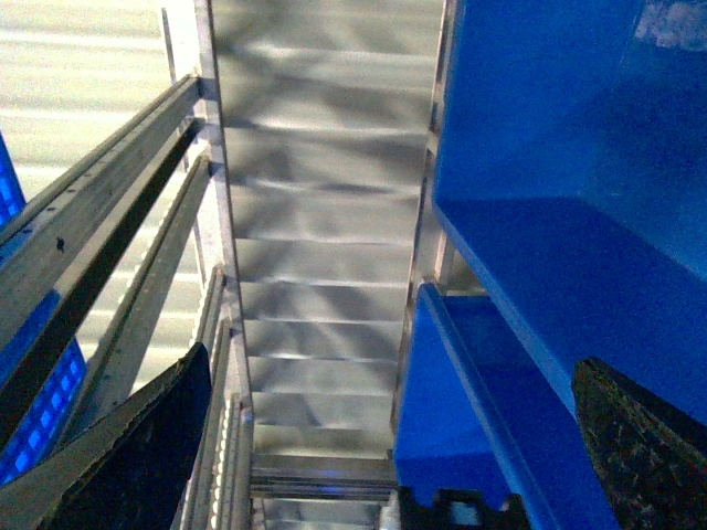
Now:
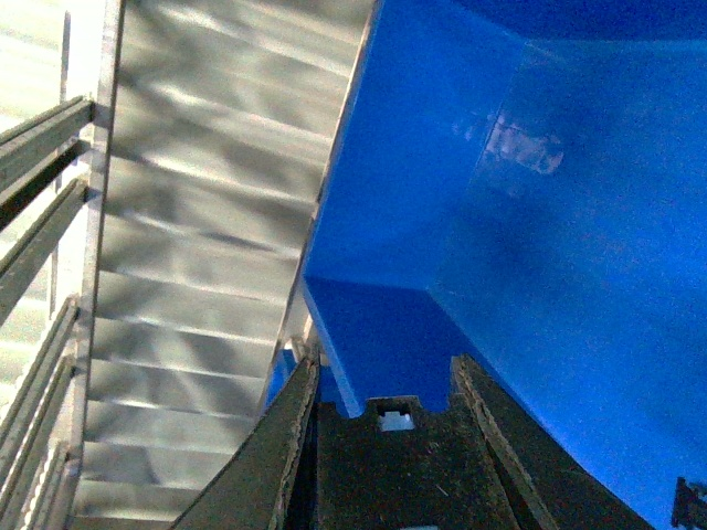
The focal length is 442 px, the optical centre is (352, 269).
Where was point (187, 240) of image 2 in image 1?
[307, 196]
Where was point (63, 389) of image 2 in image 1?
[226, 348]
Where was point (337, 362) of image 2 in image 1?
[497, 288]
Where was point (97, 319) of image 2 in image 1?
[241, 283]
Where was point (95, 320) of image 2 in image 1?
[240, 285]
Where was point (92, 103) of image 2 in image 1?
[198, 78]
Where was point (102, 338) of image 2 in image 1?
[249, 300]
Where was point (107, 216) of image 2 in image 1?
[232, 187]
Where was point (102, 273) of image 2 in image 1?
[237, 241]
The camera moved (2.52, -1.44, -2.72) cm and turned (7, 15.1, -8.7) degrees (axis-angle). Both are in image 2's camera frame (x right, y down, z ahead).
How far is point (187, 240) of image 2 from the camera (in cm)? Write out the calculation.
Match in image 1: (307, 196)
Lens distortion: small
Corrected for the turn = (307, 196) rotated by (-7, -15.1, 8.7) degrees = (193, 233)
Shift in y = 233 - 240 = -7 px, too small to triangulate
Depth ≈ 101.3 cm
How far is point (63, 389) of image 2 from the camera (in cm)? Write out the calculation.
Match in image 1: (226, 348)
Lens distortion: small
Corrected for the turn = (226, 348) rotated by (-7, -15.1, 8.7) degrees = (63, 386)
Shift in y = 386 - 389 = -3 px, too small to triangulate
Depth ≈ 93.8 cm
